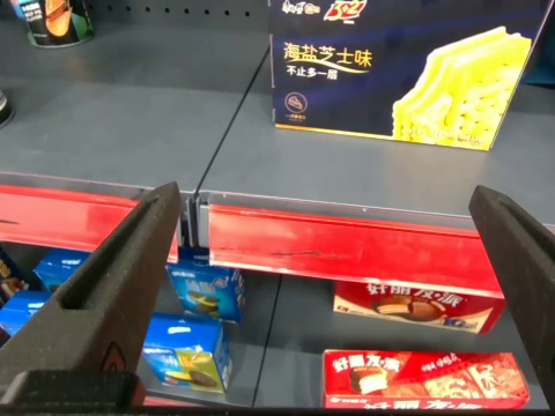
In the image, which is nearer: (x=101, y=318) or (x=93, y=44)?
(x=101, y=318)

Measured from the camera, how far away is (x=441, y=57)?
23.5 centimetres

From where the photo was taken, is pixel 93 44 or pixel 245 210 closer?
pixel 245 210

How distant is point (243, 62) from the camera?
15.75 inches

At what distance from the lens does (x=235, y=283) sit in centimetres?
58.4

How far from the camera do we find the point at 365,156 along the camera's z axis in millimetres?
270

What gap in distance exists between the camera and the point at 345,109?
27.6 centimetres

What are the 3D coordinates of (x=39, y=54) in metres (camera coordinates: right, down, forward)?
(-0.261, -0.169, 0.427)

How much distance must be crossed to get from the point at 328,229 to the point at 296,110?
0.106 metres

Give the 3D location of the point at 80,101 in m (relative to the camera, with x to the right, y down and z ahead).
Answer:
(-0.176, -0.096, 0.346)

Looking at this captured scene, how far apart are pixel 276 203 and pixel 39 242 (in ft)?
0.567

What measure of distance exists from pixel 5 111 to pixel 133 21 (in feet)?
0.801

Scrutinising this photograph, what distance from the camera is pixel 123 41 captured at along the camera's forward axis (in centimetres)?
45.1

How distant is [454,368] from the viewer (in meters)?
0.460

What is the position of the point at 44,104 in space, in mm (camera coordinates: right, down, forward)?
(-206, -92, 344)

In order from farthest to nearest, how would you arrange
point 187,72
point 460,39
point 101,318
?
point 187,72 → point 460,39 → point 101,318

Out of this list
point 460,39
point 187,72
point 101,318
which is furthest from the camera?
point 187,72

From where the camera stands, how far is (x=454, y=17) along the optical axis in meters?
0.218

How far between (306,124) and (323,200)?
0.084 metres

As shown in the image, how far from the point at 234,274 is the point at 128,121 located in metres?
0.311

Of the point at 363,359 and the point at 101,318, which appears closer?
the point at 101,318

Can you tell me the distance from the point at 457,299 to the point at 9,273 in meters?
0.716

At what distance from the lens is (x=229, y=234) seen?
24.5 cm
